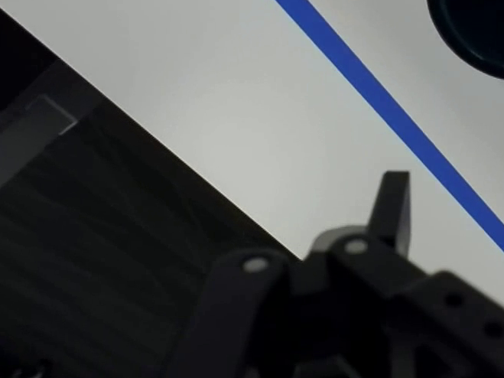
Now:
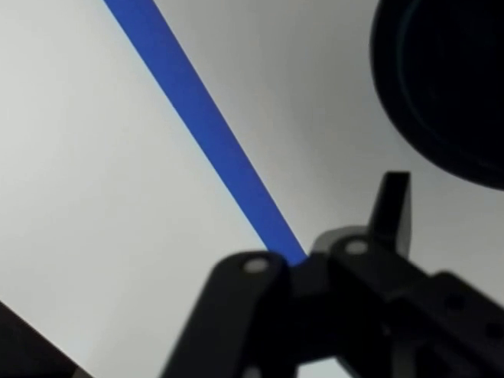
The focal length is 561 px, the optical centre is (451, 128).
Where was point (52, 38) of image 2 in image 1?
[292, 71]
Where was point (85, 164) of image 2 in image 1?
[325, 148]
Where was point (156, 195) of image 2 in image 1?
[368, 161]
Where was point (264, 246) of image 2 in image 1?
[442, 184]
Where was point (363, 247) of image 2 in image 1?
on the gripper
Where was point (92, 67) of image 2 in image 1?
[315, 83]
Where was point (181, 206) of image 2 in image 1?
[384, 165]
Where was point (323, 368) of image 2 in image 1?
out of view
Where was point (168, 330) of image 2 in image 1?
hidden
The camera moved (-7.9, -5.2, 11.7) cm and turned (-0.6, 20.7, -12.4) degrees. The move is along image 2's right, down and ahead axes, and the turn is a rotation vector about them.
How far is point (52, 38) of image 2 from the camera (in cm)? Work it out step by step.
Match in image 1: (292, 71)
Lens distortion: small
With the camera's turn undone = (292, 71) rotated by (0.6, -20.7, 12.4) degrees = (59, -10)
Shift in y = -10 − 38 = -48 px
Pixels from centre = -10 − 128 = -138 px
Depth = (focal length × move down − pixels from centre × move ahead) / shift = (561 × (-5.2) − (-138) × 11.7) / (-48) = (-2917.2 − (-1614.6)) / (-48) = -1302.6 / (-48) = 27.1 cm
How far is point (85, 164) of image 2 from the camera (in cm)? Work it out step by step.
Match in image 1: (325, 148)
Lens distortion: small
With the camera's turn undone = (325, 148) rotated by (0.6, -20.7, 12.4) degrees = (82, 88)
Shift in y = 88 − 164 = -76 px
Pixels from centre = 88 − 128 = -40 px
Depth = (focal length × move down − pixels from centre × move ahead) / shift = (561 × (-5.2) − (-40) × 11.7) / (-76) = (-2917.2 − (-468)) / (-76) = -2449.2 / (-76) = 32.2 cm
